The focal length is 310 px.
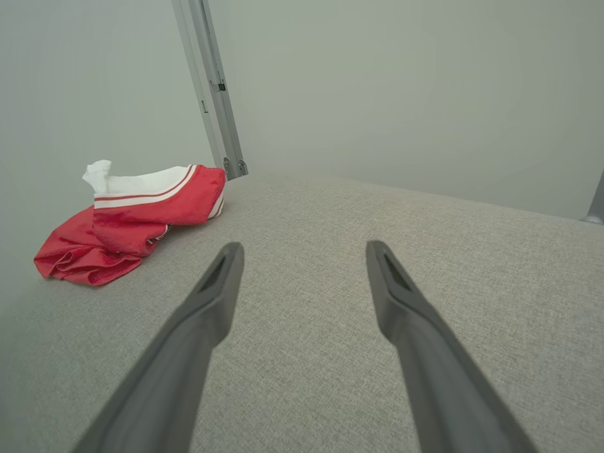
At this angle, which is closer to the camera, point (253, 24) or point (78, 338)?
point (78, 338)

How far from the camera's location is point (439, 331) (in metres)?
0.074

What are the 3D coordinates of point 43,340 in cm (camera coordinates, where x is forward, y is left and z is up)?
(30.2, 26.4, -11.6)

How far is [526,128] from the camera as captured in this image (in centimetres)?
56.5

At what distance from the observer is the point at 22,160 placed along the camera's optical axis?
1.986 feet

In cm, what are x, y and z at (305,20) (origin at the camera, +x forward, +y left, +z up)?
(72.8, -0.9, 48.8)

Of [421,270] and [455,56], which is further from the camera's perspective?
[455,56]

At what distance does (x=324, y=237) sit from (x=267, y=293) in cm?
10.0

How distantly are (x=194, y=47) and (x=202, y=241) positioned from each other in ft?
2.339

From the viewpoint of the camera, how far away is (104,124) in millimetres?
713

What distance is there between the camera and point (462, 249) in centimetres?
30.6

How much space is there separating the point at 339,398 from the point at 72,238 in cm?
38.4

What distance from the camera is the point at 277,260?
329mm

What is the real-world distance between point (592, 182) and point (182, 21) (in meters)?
0.985

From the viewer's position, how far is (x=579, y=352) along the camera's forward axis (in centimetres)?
20.0

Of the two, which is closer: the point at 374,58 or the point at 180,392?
the point at 180,392

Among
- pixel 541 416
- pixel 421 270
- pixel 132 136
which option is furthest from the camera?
pixel 132 136

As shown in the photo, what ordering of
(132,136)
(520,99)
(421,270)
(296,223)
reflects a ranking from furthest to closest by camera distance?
(132,136)
(520,99)
(296,223)
(421,270)

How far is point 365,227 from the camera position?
363 mm

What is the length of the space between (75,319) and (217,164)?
76.2 cm

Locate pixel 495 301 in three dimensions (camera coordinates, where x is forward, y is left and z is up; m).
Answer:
(0.245, -0.151, -0.058)

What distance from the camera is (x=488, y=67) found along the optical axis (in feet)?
1.831

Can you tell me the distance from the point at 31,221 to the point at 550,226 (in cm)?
90.5
